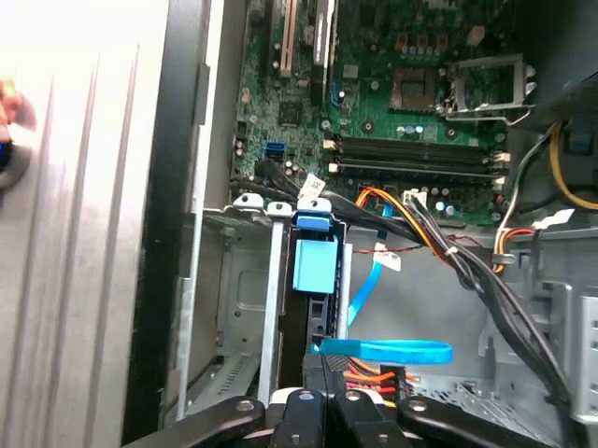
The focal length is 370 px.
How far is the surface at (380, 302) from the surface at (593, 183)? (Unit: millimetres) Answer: 221 mm
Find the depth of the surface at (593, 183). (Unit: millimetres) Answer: 332 mm
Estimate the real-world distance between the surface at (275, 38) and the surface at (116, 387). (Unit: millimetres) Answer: 359 mm
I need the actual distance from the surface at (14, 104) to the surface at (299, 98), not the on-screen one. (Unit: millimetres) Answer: 274 mm
